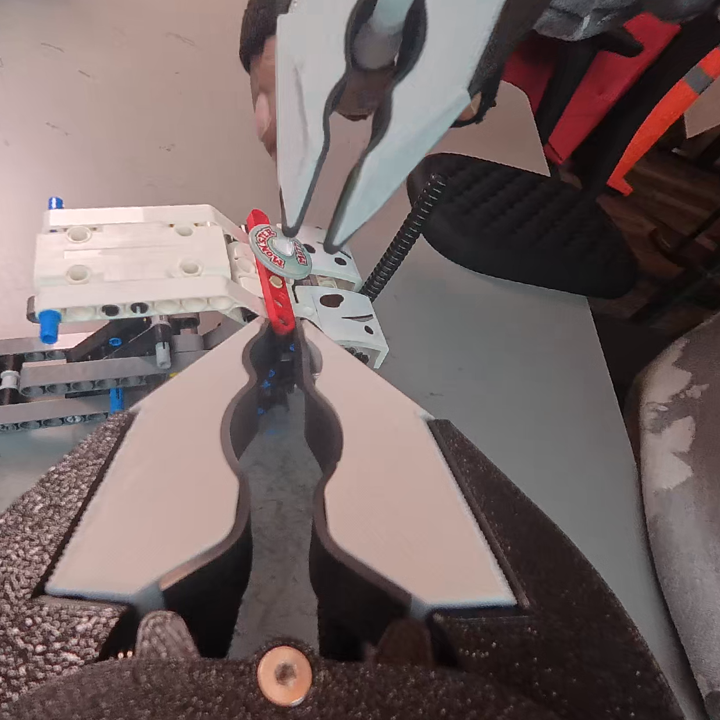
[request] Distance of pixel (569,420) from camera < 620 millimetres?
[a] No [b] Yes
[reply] [b] Yes
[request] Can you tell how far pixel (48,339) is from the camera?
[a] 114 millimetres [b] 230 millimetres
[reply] [a] 114 millimetres
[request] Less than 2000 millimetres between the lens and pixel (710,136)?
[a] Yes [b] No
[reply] [b] No
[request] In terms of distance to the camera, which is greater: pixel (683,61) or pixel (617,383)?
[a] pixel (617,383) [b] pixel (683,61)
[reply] [b] pixel (683,61)
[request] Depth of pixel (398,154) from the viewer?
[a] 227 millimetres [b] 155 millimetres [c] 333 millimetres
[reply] [b] 155 millimetres
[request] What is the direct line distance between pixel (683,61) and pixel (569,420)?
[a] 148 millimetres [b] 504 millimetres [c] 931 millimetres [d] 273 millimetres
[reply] [c] 931 millimetres
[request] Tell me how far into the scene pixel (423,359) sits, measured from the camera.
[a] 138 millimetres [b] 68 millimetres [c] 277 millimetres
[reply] [c] 277 millimetres
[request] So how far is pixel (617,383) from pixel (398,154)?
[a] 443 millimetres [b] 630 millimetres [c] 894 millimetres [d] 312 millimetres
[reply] [d] 312 millimetres
